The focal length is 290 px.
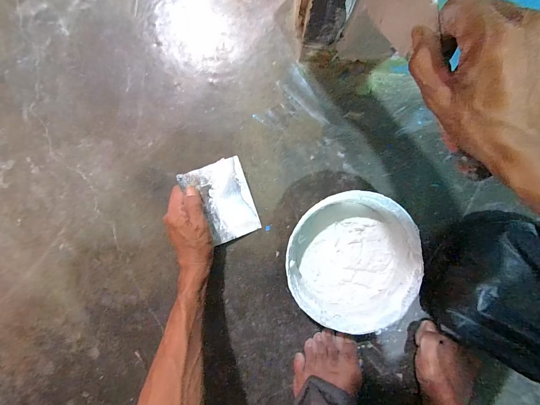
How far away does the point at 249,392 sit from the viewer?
46.9cm

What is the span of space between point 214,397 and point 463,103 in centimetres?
49.2

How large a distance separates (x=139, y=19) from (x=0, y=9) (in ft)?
0.71

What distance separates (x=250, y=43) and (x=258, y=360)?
1.652ft

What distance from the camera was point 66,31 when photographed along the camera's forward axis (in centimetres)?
44.3

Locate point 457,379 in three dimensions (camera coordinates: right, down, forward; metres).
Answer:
(0.279, 0.264, 0.428)

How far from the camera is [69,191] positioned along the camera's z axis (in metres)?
0.46

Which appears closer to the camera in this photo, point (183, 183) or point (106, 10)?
point (183, 183)

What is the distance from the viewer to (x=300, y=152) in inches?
17.72

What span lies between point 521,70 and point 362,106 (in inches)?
11.29

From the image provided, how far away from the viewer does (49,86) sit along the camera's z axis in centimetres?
44.7

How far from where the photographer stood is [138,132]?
45.1cm

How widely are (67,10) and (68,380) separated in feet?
1.93

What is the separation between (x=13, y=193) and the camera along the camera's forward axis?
46.0 centimetres

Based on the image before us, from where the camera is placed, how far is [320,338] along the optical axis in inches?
17.90

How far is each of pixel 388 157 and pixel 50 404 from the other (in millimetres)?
689

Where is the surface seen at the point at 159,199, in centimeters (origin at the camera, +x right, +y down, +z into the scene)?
(-17.5, -0.5, 45.4)

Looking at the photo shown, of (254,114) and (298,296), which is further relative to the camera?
(254,114)

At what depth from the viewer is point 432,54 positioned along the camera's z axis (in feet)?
0.69

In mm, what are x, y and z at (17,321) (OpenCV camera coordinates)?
(-426, 200, 484)

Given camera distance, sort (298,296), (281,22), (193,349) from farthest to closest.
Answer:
(281,22), (298,296), (193,349)

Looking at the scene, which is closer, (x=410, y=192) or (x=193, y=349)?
(x=193, y=349)

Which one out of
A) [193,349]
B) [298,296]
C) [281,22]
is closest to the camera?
[193,349]
